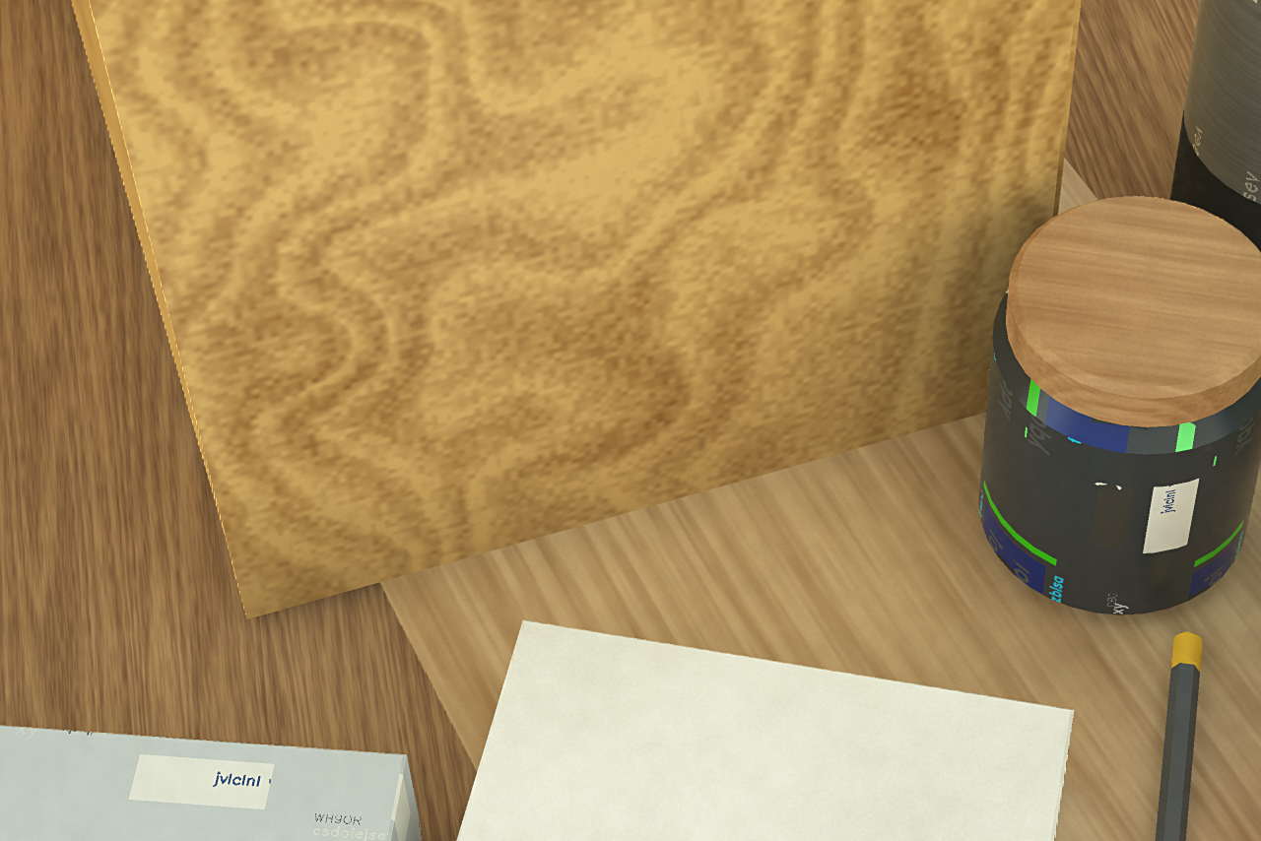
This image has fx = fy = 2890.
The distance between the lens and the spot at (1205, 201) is 81.8 centimetres.
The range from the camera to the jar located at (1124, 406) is 69.2 centimetres.
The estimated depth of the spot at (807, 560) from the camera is 77.6 centimetres.
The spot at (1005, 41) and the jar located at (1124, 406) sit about 9.2 centimetres from each other.
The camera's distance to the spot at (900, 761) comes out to 69.7 centimetres.
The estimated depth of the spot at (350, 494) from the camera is 74.6 centimetres.
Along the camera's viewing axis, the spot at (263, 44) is 62.1 centimetres out.
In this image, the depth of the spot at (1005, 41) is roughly 69.4 centimetres.
